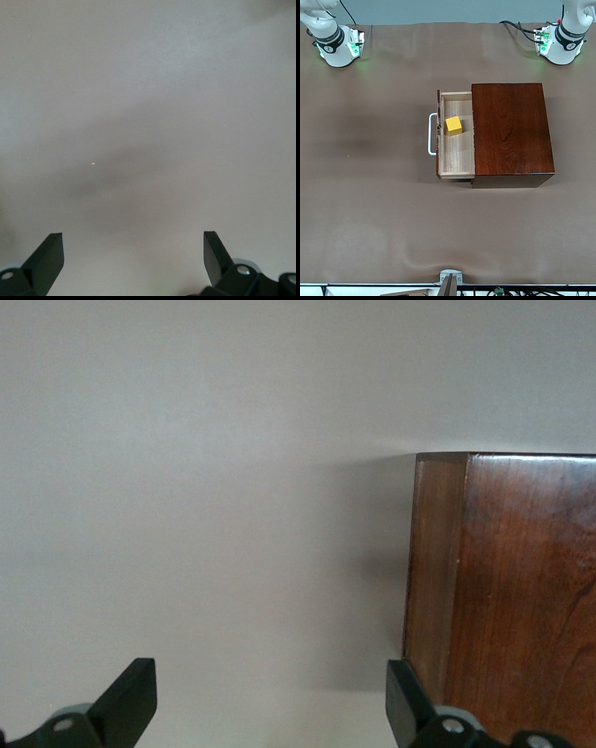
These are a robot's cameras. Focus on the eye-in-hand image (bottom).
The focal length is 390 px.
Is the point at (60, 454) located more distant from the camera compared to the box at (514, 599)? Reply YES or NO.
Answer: YES
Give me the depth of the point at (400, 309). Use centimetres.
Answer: Approximately 57.2 cm
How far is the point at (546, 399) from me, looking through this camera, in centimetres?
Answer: Approximately 58.2 cm
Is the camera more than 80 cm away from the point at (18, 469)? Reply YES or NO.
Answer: NO
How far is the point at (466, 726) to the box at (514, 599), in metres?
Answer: Approximately 0.360 m
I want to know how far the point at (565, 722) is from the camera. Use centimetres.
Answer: Approximately 43.8 cm
